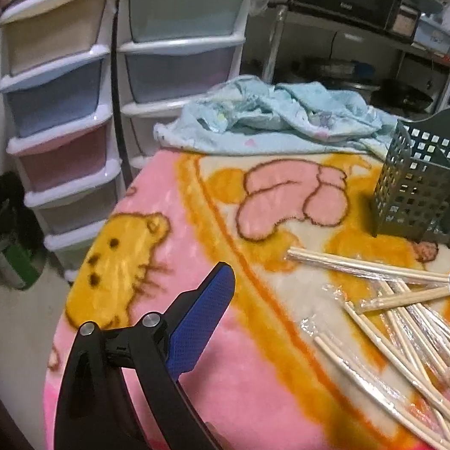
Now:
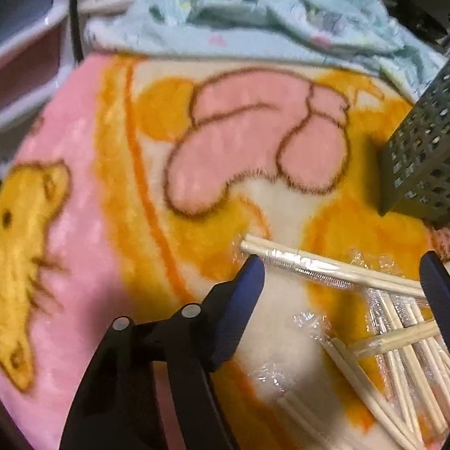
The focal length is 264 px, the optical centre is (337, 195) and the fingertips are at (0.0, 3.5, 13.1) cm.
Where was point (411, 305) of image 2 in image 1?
[399, 281]
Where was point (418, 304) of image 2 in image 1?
[404, 280]
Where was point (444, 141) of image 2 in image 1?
[396, 178]
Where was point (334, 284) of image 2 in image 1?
[345, 270]
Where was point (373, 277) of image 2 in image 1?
[370, 265]
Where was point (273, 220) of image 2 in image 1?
[305, 241]
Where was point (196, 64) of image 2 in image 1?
[241, 158]
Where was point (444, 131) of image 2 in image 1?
[396, 173]
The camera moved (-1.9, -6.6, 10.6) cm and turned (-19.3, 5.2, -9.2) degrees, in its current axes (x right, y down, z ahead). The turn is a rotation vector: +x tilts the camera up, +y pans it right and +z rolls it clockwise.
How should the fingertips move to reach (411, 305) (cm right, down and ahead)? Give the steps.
Same point in image 1: (399, 281)
Lens distortion: large, but it mostly cancels out here
Corrected for the turn = (399, 281) rotated by (19.3, -5.2, 9.2) degrees = (365, 195)
Disparity in y = 195 - 305 = -110 px
Pixels from centre = 195 - 195 = 0 px
Depth = (focal length · move down - pixels from centre · move ahead) / disparity = (264 · (-6.6) - 0 · 10.6) / (-110) = (-1742.4 - 0) / (-110) = -1742.4 / (-110) = 15.8 cm
Right of the camera ≈ 4.9 cm
Down from the camera ≈ 7.3 cm
From the fingertips = (right, down, depth) - fingertips = (4.9, 7.3, 15.8) - (0.0, 3.5, 13.1) = (4.9, 3.8, 2.7) cm
Between the fingers? no
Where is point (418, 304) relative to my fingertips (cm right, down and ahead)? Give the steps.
Same point in image 1: (404, 280)
Lens distortion: large, but it mostly cancels out here
Corrected for the turn = (404, 280) rotated by (19.3, -5.2, 9.2) degrees = (370, 195)
Disparity in y = 195 - 304 = -109 px
Pixels from centre = 195 - 195 = 0 px
Depth = (focal length · move down - pixels from centre · move ahead) / disparity = (264 · (-6.6) - 0 · 10.6) / (-109) = (-1742.4 - 0) / (-109) = -1742.4 / (-109) = 16.0 cm
Right of the camera ≈ 5.4 cm
Down from the camera ≈ 7.4 cm
From the fingertips = (right, down, depth) - fingertips = (5.4, 7.4, 16.0) - (0.0, 3.5, 13.1) = (5.4, 3.9, 2.9) cm
Between the fingers? no
